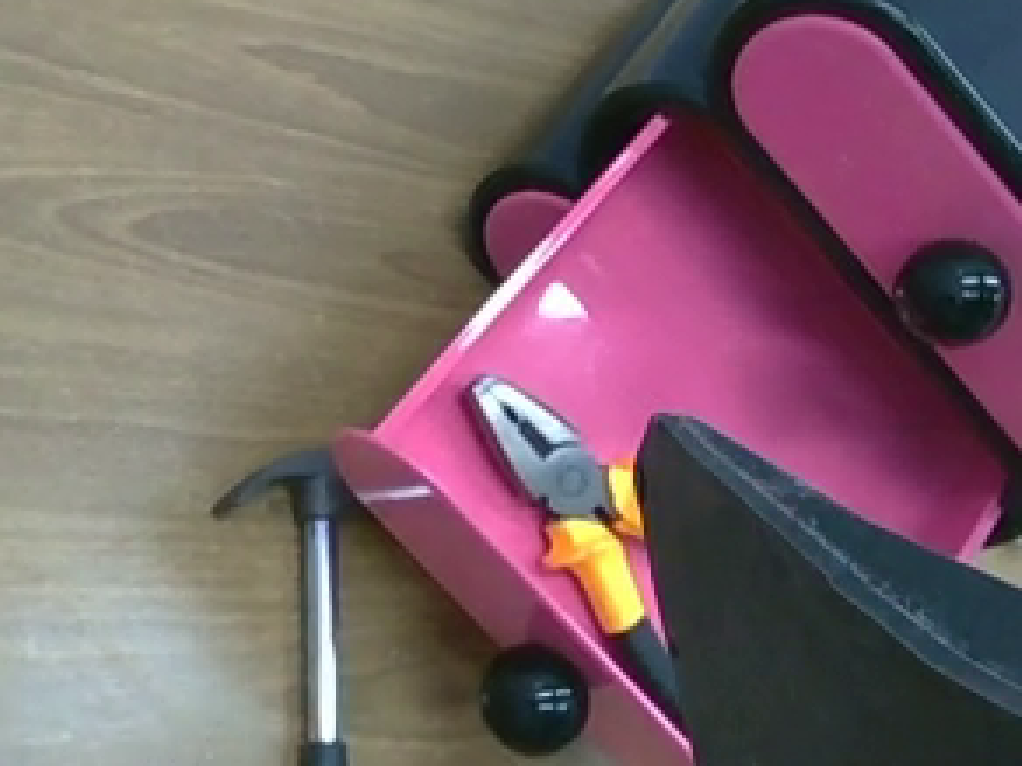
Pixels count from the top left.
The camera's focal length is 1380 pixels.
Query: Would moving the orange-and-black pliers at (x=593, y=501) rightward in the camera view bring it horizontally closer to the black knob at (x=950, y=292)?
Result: yes
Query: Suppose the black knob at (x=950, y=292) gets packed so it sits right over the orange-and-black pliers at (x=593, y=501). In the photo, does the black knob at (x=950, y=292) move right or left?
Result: left
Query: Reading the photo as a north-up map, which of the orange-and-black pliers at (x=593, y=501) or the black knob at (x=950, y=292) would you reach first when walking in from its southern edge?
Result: the orange-and-black pliers
